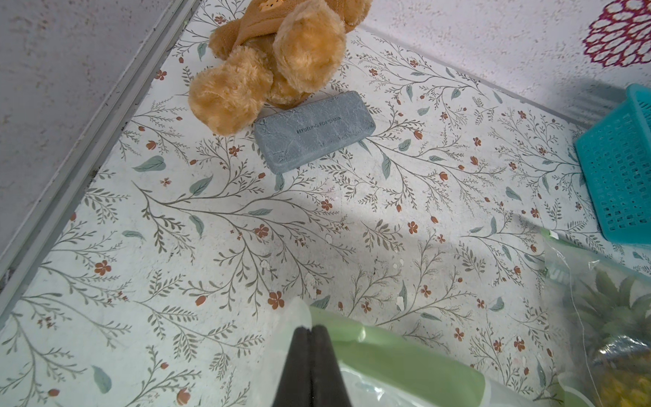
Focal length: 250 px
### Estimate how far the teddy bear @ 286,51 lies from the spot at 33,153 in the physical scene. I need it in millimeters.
Roughly 320 millimeters

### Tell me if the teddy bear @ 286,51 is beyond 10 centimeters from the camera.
Yes

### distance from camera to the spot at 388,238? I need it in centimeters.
Roughly 34.2 centimeters

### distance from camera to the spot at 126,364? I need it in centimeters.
Roughly 23.1 centimeters

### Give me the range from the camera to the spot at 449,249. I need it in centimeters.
Roughly 36.1 centimeters

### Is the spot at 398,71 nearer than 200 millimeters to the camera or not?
No

